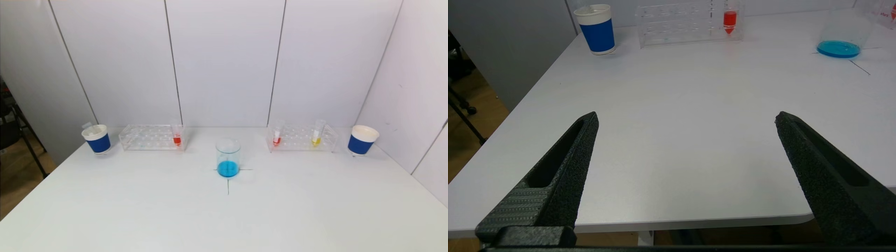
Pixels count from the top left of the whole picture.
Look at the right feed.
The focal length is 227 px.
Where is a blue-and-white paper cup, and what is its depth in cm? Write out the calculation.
Location: (597, 28)
Edges: (581, 32), (613, 27)
Apparent size = sqrt((613 - 581)**2 + (32 - 27)**2) = 32 px
Physical size ~ 6.8 cm
Distance from the camera = focal length * physical size / apparent size = 227 * 6.8 / 32 = 48.2 cm
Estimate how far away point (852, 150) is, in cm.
26.1
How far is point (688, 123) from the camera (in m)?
0.322
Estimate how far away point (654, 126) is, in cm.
32.3
